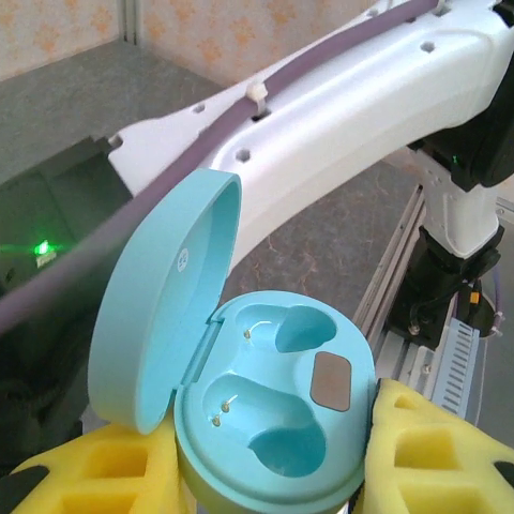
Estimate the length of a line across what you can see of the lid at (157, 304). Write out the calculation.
True span ≈ 4.9 cm
Endpoints: (106, 419), (217, 171)
Span in pixels = √((217 − 106)² + (419 − 171)²) = 272 px
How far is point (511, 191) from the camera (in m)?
0.762
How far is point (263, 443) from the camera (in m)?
0.083
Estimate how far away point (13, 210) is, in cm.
16.2
